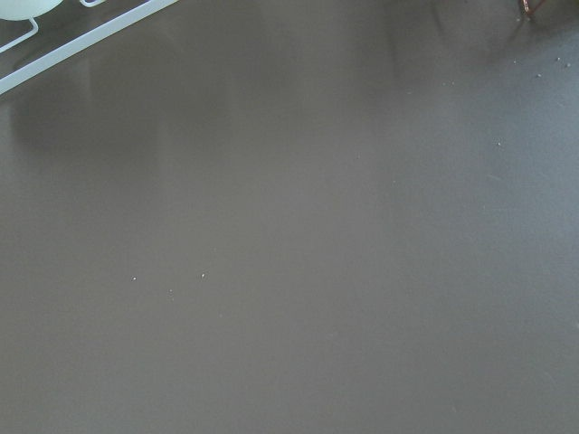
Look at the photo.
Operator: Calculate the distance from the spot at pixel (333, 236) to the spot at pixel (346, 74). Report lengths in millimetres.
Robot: 144 millimetres
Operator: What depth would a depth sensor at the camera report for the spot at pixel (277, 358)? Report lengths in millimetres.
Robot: 333 millimetres
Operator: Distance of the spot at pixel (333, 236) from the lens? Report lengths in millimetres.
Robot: 349 millimetres
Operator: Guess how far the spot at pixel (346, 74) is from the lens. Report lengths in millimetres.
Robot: 371 millimetres
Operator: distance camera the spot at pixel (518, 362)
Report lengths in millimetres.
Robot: 336 millimetres
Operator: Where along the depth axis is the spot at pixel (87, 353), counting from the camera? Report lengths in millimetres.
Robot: 329 millimetres
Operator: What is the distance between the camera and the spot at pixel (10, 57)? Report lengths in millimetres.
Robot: 361 millimetres
